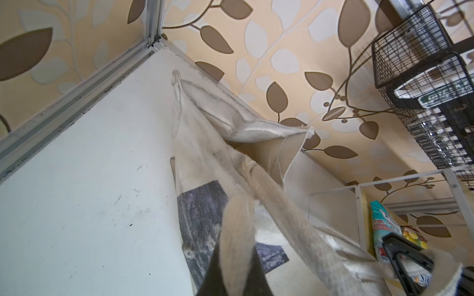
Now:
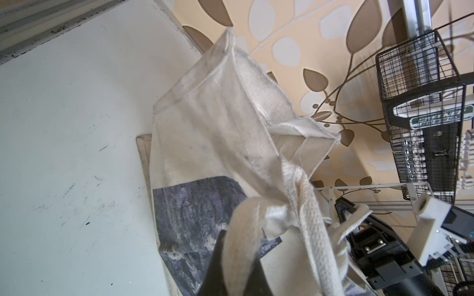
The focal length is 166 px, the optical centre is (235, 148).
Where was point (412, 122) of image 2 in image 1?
[422, 101]
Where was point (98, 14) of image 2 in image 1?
[132, 72]
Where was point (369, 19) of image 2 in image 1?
[355, 12]
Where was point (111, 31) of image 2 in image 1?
[141, 81]
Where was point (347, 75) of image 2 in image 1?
[350, 68]
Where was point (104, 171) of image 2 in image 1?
[141, 184]
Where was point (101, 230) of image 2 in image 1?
[140, 230]
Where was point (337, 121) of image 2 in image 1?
[354, 115]
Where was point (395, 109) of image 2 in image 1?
[396, 91]
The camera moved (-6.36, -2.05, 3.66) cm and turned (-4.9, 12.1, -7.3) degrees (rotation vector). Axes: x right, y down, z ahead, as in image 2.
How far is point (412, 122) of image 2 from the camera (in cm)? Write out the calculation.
Same point in image 1: (422, 101)
Lens distortion: small
With the camera's turn undone = (422, 101) rotated by (4.9, -12.1, 7.3) degrees = (364, 114)
Disparity in x = 364 − 412 = -48 px
Pixels from centre = 364 − 235 = 129 px
Depth = (focal length × move right − pixels from centre × move ahead) ÷ disparity = (166 × (-6.36) − 129 × 3.66) ÷ (-48) = (-1055.76 − 472.14) ÷ (-48) = -1527.9 ÷ (-48) = 31.8 cm
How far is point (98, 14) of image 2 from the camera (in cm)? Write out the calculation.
Same point in image 1: (132, 72)
Lens distortion: small, but non-square pixels can throw off triangulation
Estimated depth ≈ 31.5 cm
